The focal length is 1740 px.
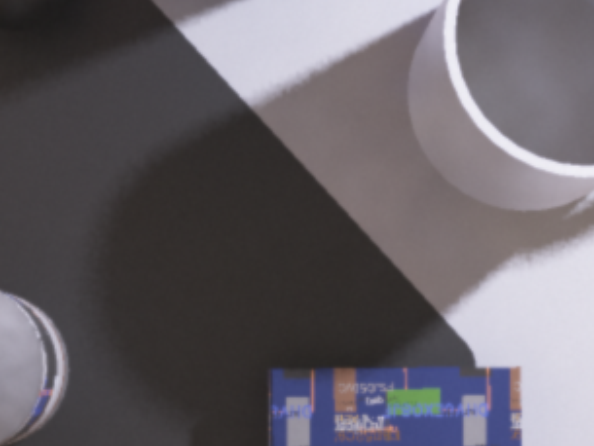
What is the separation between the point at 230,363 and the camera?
606 millimetres

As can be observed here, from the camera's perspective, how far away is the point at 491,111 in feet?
2.01

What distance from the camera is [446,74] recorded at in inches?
20.41

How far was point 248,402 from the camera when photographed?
60.5 cm

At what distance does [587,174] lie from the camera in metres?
0.51

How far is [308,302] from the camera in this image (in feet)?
2.00

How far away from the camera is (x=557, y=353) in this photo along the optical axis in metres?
0.61
